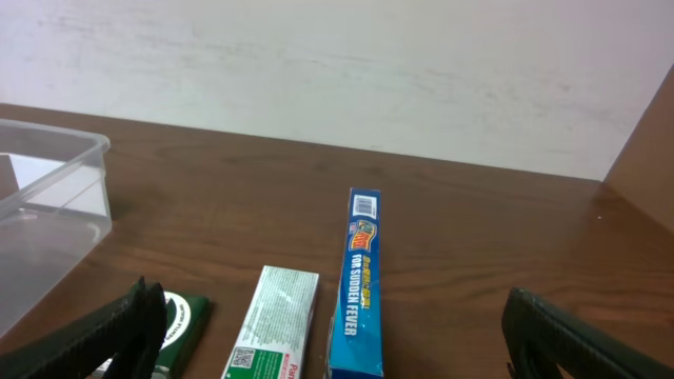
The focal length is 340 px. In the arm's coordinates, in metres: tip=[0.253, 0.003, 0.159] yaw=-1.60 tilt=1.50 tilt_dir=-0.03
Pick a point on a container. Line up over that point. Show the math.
Container: pixel (55, 210)
Spot straight below the gripper: below the image
Gap right in the image ≈ -0.220 m
Gap up in the image ≈ 0.163 m
Image right, in the arm's axes = (cos(yaw), sin(yaw)) = (cos(-1.60), sin(-1.60)) = (-0.029, -1.000)
Image up, in the arm's axes = (-sin(yaw), cos(yaw)) = (1.000, -0.029)
Move = gap right * image right + gap up * image up = -0.220 * (-0.029, -1.000) + 0.163 * (1.000, -0.029) = (0.169, 0.215) m
Goal = tip + move = (0.253, 0.003) + (0.169, 0.215) = (0.422, 0.218) m
Length of the move = sqrt(0.169^2 + 0.215^2) = 0.273 m
Lined up already (within 0.02 m)? 0.273 >= 0.02, so no
